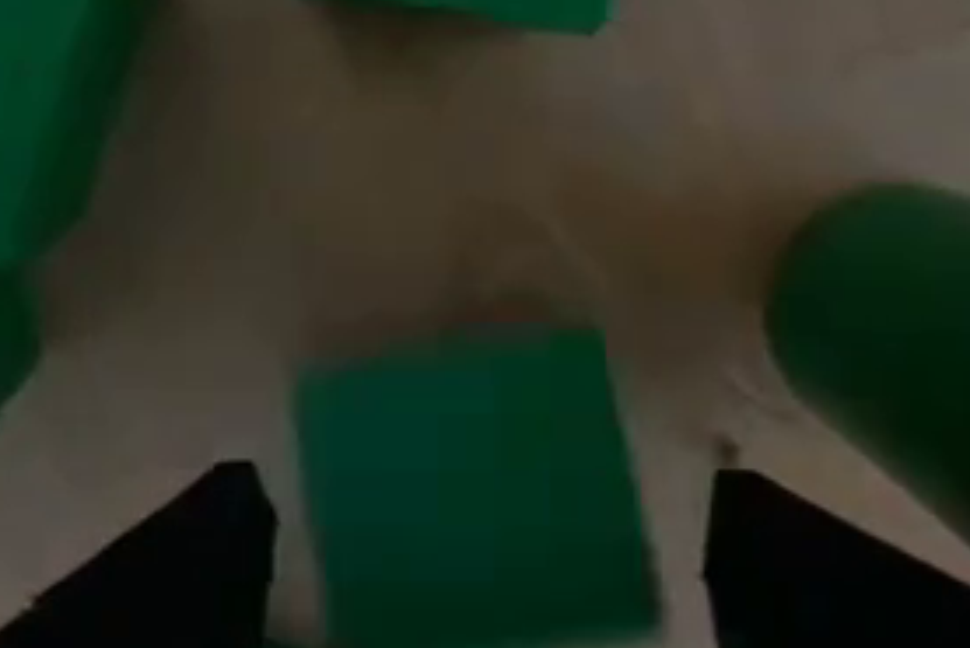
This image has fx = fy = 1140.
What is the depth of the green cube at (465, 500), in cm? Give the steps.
Actual span ≈ 3.0 cm
Opposite edges: (313, 528), (633, 471)
Span in pixels = √((633 - 313)² + (528 - 471)²) = 325 px
Depth = focal length × actual span / span in pixels = 1140 × 3.0 / 325 = 10.5 cm
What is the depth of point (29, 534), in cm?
13.9
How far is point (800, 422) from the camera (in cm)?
13.7
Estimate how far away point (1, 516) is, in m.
0.138
